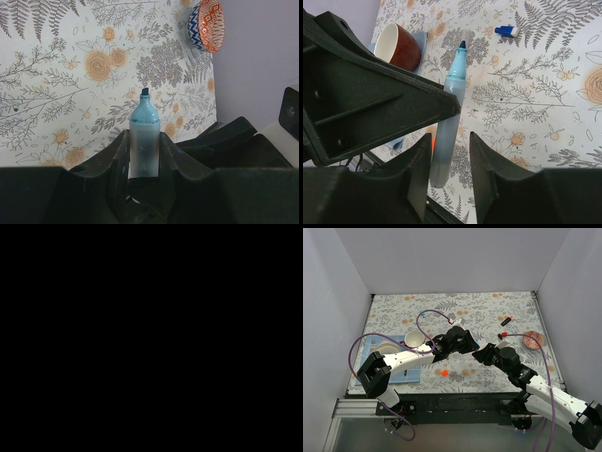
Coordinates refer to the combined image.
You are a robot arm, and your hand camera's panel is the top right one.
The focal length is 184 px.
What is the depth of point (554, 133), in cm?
22.2
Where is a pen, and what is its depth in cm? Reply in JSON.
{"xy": [448, 130], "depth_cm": 12.2}
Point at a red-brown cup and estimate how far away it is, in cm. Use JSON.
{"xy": [399, 46], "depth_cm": 37.4}
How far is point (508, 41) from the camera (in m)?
0.29
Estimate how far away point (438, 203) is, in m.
0.33
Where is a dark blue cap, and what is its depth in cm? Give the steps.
Pixel: (507, 31)
Edge pixels: (494, 30), (519, 32)
Size in pixels = sqrt((519 - 494)**2 + (32 - 30)**2) = 25 px
Real size ~ 4.1 cm
Depth = focal length * real size / size in pixels = 184 * 4.1 / 25 = 30.2 cm
